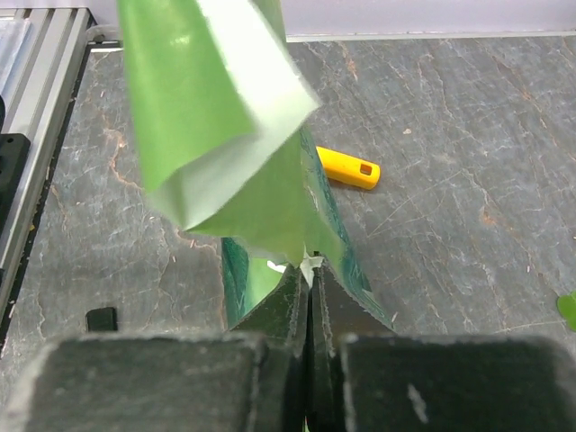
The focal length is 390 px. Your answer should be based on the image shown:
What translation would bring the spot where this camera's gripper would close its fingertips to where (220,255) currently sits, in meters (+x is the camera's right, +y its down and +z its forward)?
(-0.071, 0.019, 0.218)

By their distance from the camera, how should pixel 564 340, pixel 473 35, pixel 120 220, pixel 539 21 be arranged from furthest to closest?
pixel 539 21, pixel 473 35, pixel 120 220, pixel 564 340

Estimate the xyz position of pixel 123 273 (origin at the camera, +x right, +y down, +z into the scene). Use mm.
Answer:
(-149, 52, 363)

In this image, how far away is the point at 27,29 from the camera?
1.694 feet

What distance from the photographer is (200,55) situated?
64 millimetres

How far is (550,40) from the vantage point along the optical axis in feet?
1.566

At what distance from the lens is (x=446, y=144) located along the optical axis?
41.0 cm

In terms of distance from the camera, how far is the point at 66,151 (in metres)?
0.429

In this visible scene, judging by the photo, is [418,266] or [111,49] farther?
[111,49]

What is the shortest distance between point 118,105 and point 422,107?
1.142 ft

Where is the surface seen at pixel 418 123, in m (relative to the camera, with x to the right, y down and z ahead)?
(0.147, -0.103, 0.424)

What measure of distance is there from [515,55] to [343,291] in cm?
50.6

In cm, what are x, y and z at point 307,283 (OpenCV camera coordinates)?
(0.6, 2.0, 11.2)

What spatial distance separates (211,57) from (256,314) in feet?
0.182

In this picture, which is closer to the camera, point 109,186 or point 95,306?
point 95,306

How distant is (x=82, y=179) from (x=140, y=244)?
10.3cm

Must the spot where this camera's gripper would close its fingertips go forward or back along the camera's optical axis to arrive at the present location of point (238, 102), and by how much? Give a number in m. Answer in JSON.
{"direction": "back", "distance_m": 0.085}

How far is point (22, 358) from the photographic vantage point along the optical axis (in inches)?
13.14

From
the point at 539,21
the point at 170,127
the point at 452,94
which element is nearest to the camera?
the point at 170,127

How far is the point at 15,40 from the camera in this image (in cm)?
50.7

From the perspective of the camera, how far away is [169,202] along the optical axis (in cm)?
7.1

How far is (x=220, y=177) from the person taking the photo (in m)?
0.068

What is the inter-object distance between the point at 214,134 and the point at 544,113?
0.485 metres

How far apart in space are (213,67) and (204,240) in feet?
1.050

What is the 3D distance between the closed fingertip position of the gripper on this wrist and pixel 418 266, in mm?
231

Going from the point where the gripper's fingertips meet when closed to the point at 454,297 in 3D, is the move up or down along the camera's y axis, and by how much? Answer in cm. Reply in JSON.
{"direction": "down", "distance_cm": 5.5}
